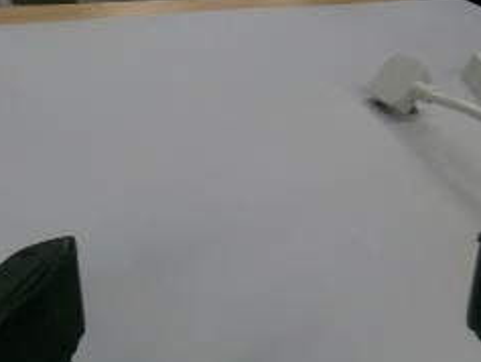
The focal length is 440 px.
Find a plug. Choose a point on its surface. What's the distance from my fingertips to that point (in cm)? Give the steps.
Where the fingertips would meet: pixel (267, 257), depth ≈ 11.4 cm
Plug: pixel (404, 70), depth ≈ 32.2 cm
Forward = object depth − fingertip depth = 32.2 − 11.4 = 20.8 cm
Right of the fingertips ≈ 11.9 cm
Down from the fingertips ≈ -12.3 cm
Straight-line distance = √(forward² + right² + down²) = √(20.8² + 11.9² + (-12.3)²) = 26.9 cm
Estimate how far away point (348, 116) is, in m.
0.32
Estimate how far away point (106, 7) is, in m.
0.45
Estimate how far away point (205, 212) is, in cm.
22.3
